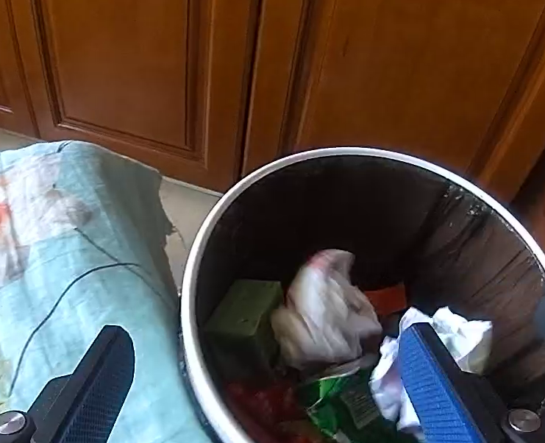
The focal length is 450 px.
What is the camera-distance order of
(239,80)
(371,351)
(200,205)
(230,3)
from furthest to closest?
(200,205) > (239,80) > (230,3) > (371,351)

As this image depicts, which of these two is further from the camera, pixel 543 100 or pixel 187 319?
pixel 543 100

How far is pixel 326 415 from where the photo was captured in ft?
0.756

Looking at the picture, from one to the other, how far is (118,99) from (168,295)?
1.900 ft

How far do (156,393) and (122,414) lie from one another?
0.018 meters

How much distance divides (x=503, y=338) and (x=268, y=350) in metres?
0.145

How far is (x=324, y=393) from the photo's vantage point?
0.238m

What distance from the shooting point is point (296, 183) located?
0.265 m

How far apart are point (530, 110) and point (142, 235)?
0.581 meters

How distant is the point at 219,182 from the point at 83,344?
65.1 cm

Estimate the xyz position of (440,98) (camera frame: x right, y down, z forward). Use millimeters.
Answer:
(240, -173, 615)

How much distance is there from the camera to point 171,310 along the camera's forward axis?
0.789ft

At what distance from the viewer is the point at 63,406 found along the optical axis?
3.17 inches

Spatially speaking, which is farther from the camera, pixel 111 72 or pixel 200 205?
pixel 200 205

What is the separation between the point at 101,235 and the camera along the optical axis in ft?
0.790

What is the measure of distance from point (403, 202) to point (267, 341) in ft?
0.389

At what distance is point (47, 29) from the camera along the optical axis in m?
0.659

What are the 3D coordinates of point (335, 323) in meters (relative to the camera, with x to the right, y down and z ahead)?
(0.036, 0.057, 0.256)

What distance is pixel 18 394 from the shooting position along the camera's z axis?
0.175m

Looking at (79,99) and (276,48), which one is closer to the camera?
(276,48)

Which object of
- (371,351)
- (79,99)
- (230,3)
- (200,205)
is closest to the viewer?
(371,351)

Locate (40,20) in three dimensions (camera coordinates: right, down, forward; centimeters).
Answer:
(-38.6, -33.3, 64.9)

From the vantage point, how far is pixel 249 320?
236mm
